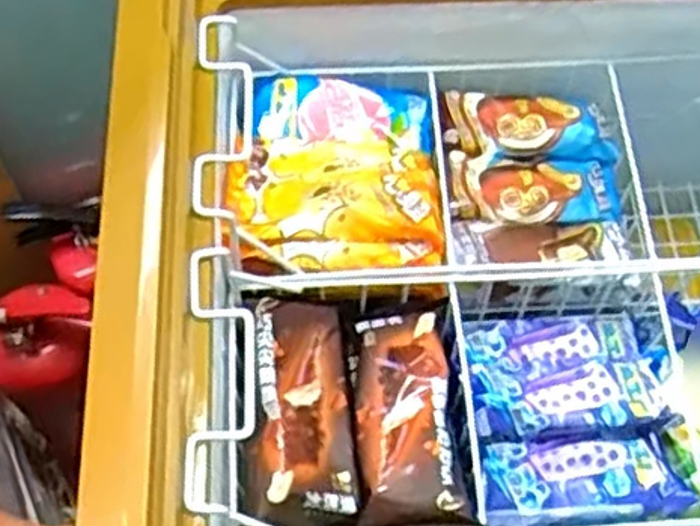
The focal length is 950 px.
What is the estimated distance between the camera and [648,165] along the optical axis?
1028 millimetres

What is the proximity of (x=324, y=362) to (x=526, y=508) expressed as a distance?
195 millimetres

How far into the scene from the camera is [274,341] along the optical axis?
0.76 meters

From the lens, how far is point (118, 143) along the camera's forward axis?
0.71 m

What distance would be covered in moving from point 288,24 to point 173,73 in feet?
0.44

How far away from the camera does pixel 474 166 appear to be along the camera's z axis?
2.869 ft

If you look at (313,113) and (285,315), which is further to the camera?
(313,113)

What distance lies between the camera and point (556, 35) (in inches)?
33.58

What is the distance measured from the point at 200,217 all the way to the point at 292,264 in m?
0.11

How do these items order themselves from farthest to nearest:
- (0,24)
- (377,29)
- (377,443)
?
(0,24) > (377,29) > (377,443)

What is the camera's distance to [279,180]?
82.2cm

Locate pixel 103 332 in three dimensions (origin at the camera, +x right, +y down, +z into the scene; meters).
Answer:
(-0.171, 0.048, 0.666)

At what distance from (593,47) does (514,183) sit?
14.3 centimetres

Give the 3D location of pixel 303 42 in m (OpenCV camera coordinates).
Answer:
(-0.041, -0.195, 0.846)

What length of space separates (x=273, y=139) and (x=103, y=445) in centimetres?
32.6

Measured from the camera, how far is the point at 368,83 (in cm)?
89.9

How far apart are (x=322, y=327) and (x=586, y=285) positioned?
9.64 inches

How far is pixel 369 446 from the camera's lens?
28.81 inches

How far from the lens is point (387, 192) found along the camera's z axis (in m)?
0.81

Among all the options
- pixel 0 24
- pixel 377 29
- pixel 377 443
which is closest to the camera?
pixel 377 443

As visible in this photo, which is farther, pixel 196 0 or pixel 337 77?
pixel 337 77

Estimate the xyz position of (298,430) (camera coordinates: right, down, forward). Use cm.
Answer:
(-3.9, 12.7, 73.0)

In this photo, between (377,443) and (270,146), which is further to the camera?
(270,146)
